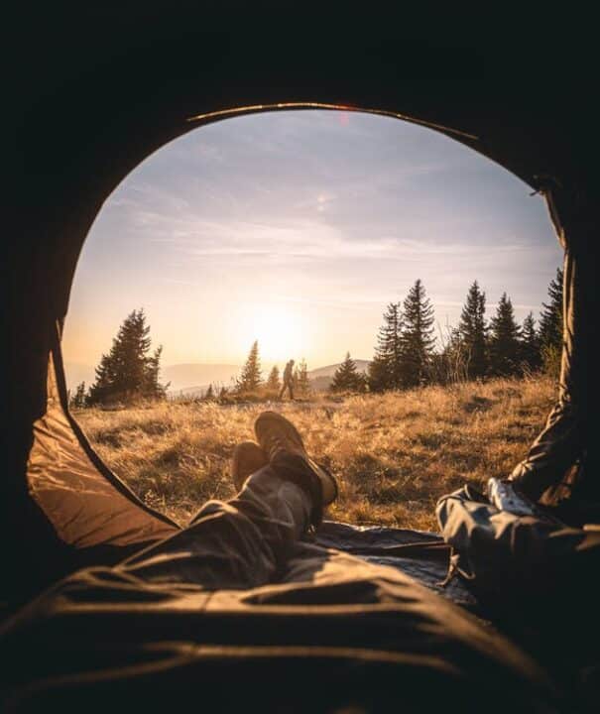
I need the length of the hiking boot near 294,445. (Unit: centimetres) around 27.0 cm
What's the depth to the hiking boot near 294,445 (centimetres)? around 101.6 cm
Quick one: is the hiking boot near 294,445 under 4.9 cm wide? no
